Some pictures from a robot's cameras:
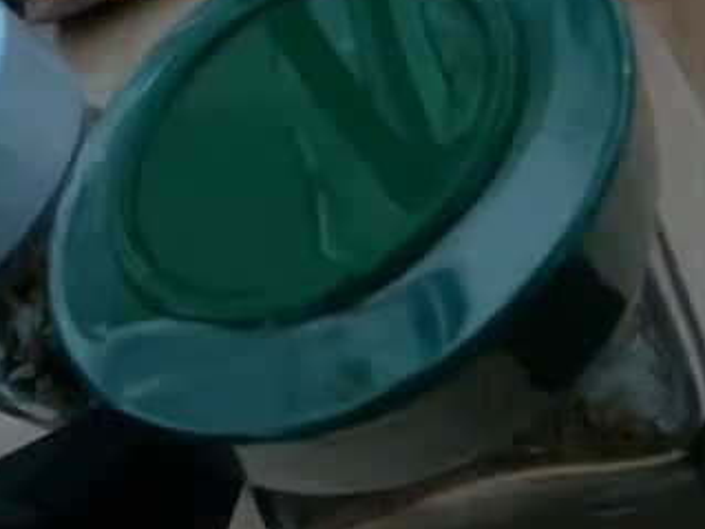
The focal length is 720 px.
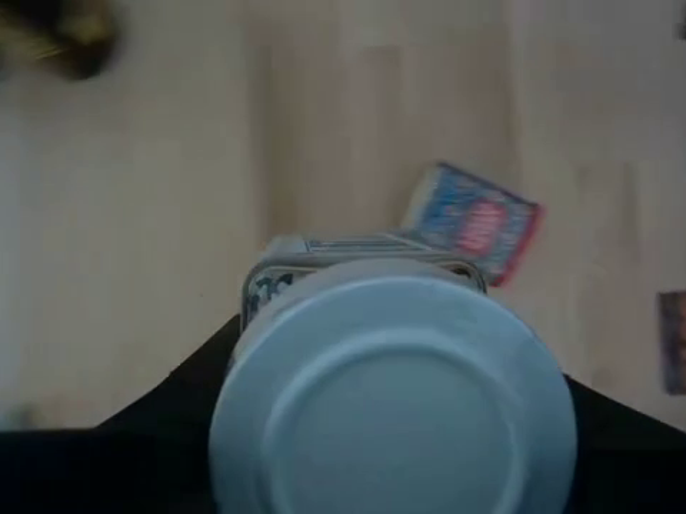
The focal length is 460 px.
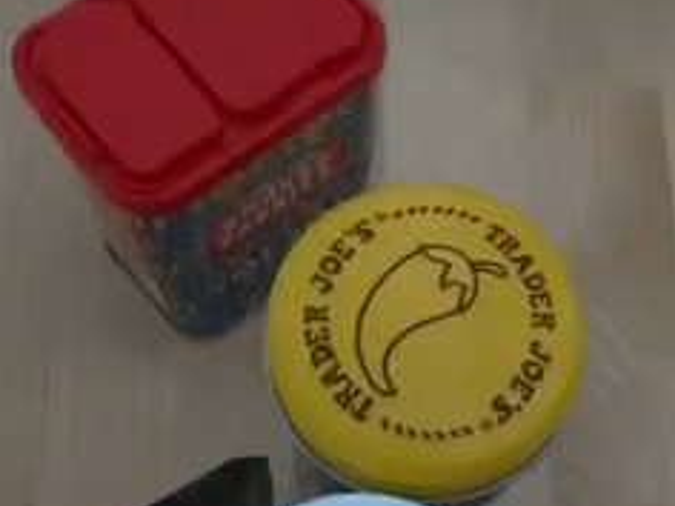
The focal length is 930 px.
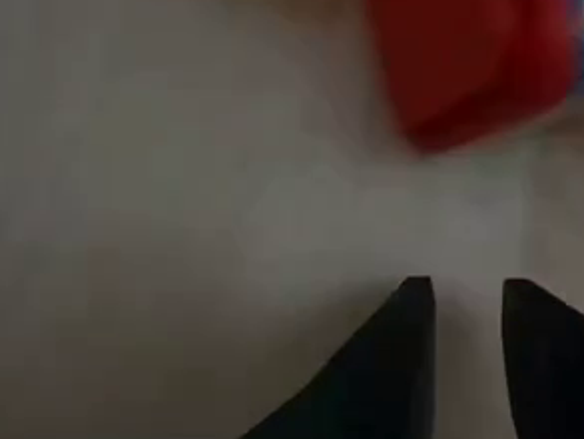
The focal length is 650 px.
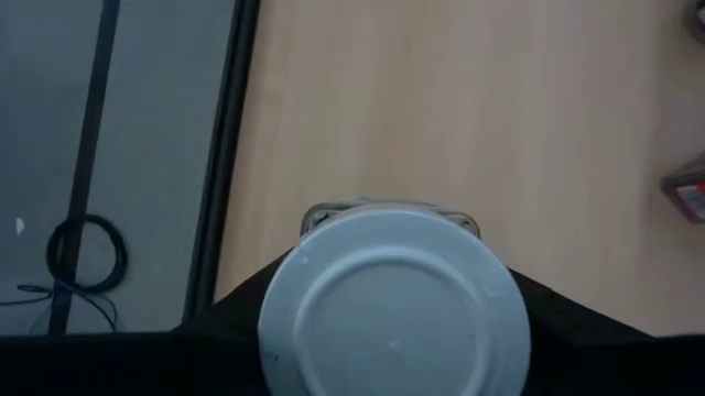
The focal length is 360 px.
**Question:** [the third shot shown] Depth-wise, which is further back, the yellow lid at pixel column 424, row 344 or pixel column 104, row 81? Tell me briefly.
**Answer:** Pixel column 104, row 81, by depth.

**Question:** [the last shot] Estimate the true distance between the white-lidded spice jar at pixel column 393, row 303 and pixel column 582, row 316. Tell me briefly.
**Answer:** roughly 0.035 meters

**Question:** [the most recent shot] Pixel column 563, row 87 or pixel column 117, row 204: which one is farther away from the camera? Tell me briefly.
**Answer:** I'd go with pixel column 117, row 204.

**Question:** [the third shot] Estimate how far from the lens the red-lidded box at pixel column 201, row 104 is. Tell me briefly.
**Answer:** About 0.183 meters from the camera.

